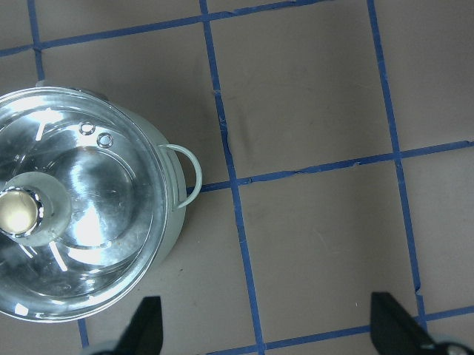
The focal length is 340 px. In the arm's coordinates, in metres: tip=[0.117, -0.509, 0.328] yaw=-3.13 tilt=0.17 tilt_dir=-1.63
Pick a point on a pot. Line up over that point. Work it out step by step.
Pot: at (94, 200)
Where the gripper would land: (245, 231)
Error right in the image: about -0.188 m
Error up in the image: about 0.049 m
Image right, in the arm's axes = (cos(yaw), sin(yaw)) = (cos(-3.13), sin(-3.13)) = (-1.000, -0.012)
Image up, in the arm's axes = (-sin(yaw), cos(yaw)) = (0.012, -1.000)
Move = error right * image right + error up * image up = -0.188 * (-1.000, -0.012) + 0.049 * (0.012, -1.000) = (0.189, -0.047) m
New position = tip + move = (0.117, -0.509) + (0.189, -0.047) = (0.306, -0.556) m
Distance to move = sqrt(0.189^2 + (-0.047)^2) = 0.195 m
Already lined up (within 0.02 m)? 0.195 >= 0.02, so no
